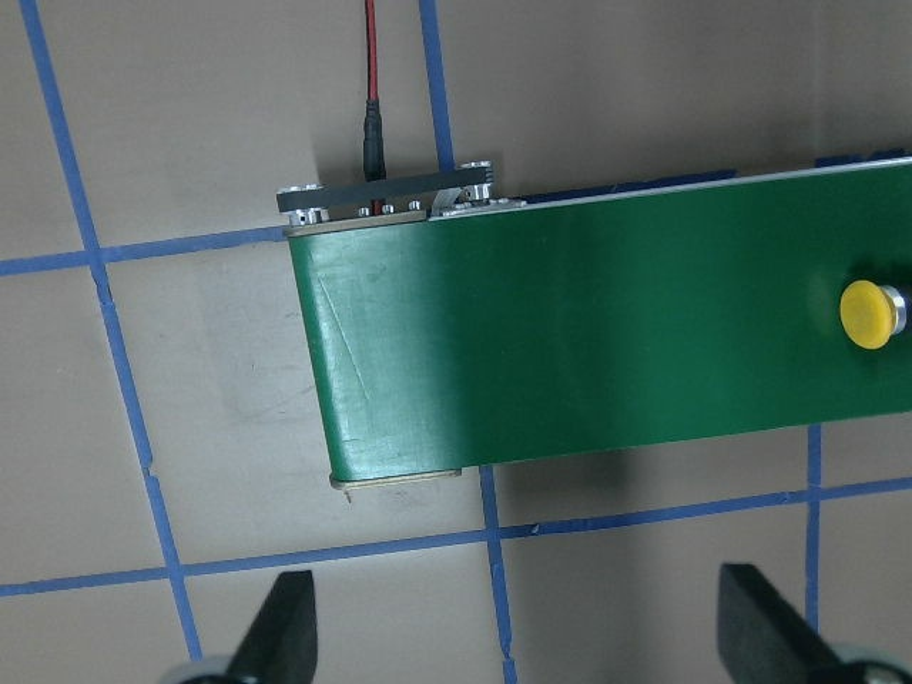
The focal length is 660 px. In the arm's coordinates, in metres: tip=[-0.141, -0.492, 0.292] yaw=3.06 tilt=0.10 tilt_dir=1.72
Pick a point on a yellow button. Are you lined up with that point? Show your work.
Yellow button: pixel (865, 307)
Spot straight below the gripper: (474, 360)
Gap right in the picture ≈ 0.217 m
Gap up in the picture ≈ 0.028 m
Picture right, in the arm's axes = (cos(yaw), sin(yaw)) = (cos(3.06), sin(3.06)) = (-0.997, 0.082)
Picture up, in the arm's axes = (-sin(yaw), cos(yaw)) = (-0.082, -0.997)
Move = gap right × picture right + gap up × picture up = 0.217 × (-0.997, 0.082) + 0.028 × (-0.082, -0.997) = (-0.219, -0.010) m
Target = tip + move = (-0.141, -0.492) + (-0.219, -0.010) = (-0.360, -0.502) m
Distance to move = √((-0.219)² + (-0.010)²) = 0.219 m
Lined up (within 0.02 m)? 0.219 ≥ 0.02, so no
